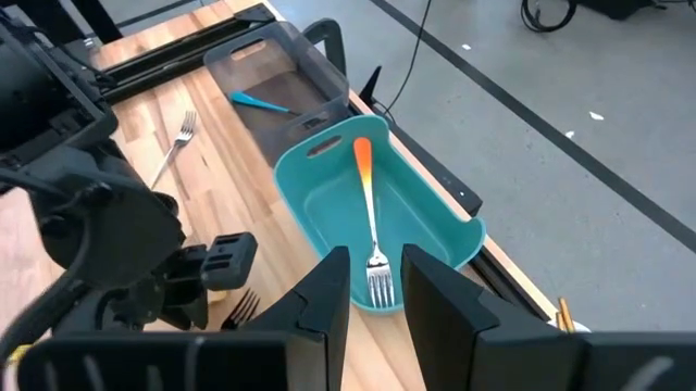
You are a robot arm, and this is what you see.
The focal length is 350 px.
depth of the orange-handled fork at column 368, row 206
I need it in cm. 40.4 cm.
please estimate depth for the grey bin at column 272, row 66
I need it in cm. 57.6 cm.
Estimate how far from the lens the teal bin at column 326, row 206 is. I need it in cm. 43.6 cm.
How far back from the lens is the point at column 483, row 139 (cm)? 152.5 cm.
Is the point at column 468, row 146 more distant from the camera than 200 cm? Nope.
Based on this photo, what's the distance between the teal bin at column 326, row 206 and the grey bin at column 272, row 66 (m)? 0.282 m.
